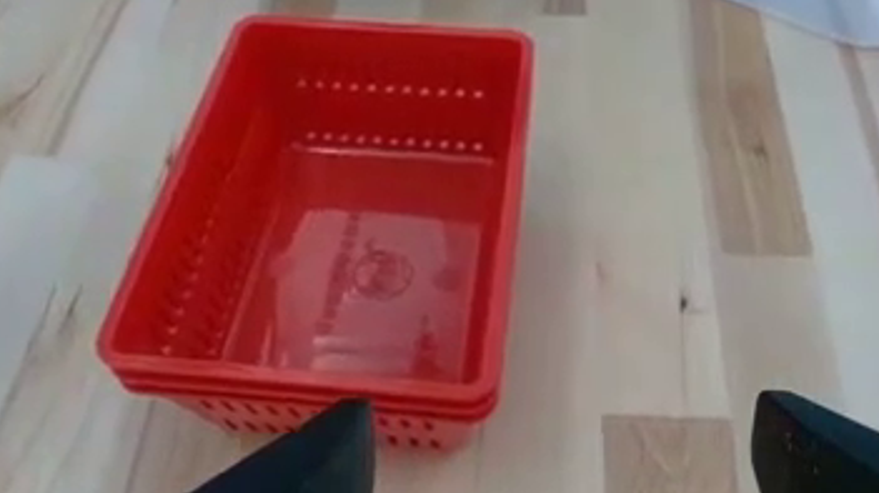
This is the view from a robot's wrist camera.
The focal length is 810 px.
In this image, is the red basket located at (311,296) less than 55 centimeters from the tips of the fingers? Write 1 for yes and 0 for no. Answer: 1
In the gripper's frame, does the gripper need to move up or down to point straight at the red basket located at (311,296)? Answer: down
